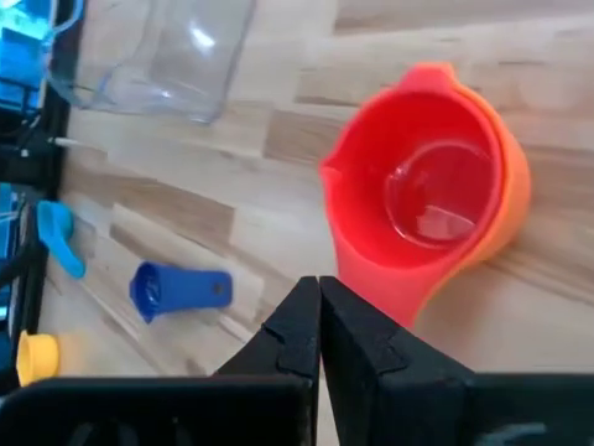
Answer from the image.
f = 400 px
**Relative to the camera, is the spot at 521,32 nearer than the spot at 298,335?**
No

**So how far away from us is the spot at 89,128 in this picture?**
Around 56.7 cm

**between the spot at 84,255 and the spot at 15,274 which is further from camera**
The spot at 15,274

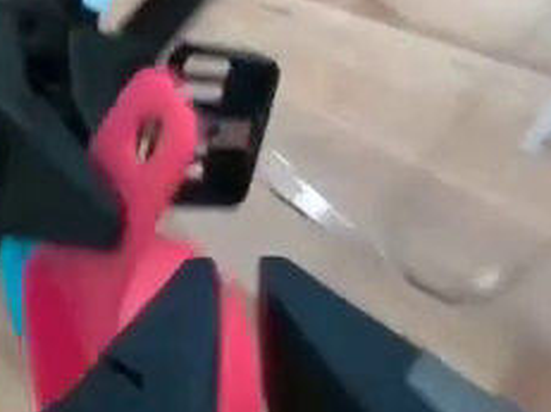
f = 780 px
**Relative to the camera, is the spot at 182,301 nearer than the spot at 318,203?**
Yes

**So how far away from us is the spot at 375,365 in this picture?**
Around 7.5 cm

**between the spot at 110,310 and the spot at 306,41 which is further from camera**
The spot at 306,41

